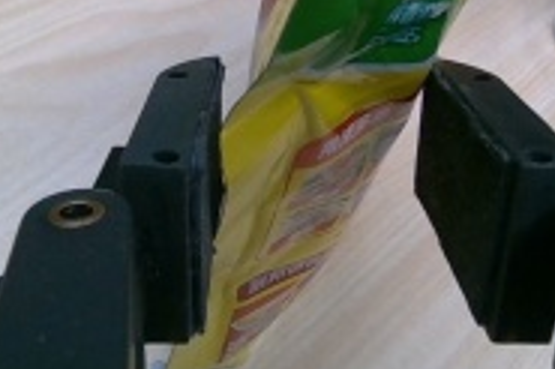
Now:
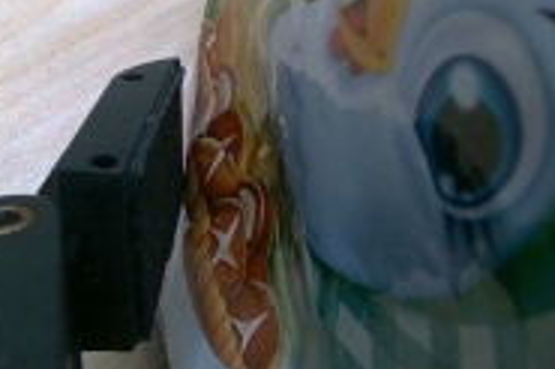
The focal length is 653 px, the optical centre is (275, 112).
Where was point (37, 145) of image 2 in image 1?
hidden
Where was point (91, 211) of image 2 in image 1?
on the gripper
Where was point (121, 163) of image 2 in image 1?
on the gripper
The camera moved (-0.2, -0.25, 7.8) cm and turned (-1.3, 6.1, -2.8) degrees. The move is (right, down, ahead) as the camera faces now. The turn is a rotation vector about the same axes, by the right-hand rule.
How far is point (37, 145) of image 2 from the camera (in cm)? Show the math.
Match in image 1: hidden, so can't triangulate
Estimated depth ≈ 12.3 cm
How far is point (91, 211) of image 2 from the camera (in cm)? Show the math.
Match in image 1: it moves with the camera, so can't triangulate
Estimated depth ≈ 7.5 cm
